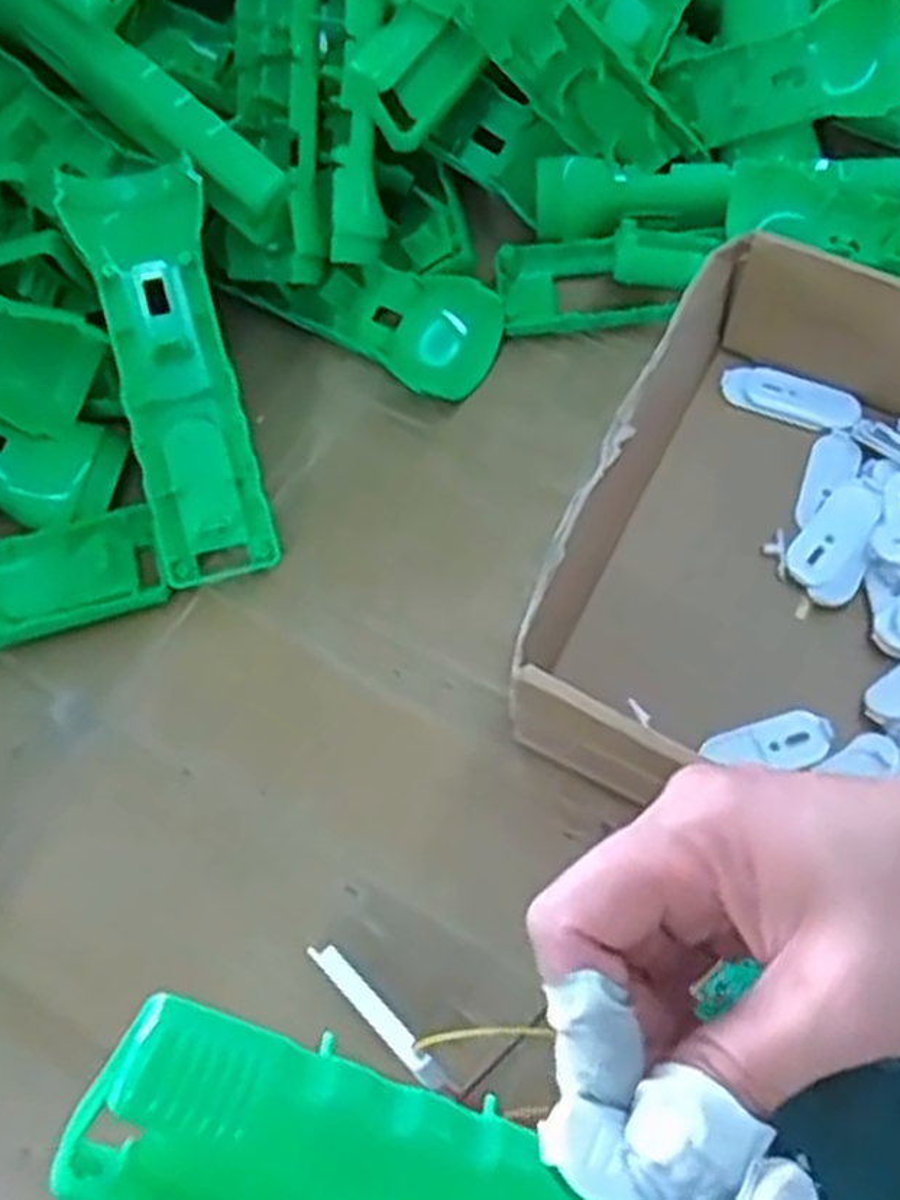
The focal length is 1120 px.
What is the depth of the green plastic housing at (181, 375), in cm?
43.3
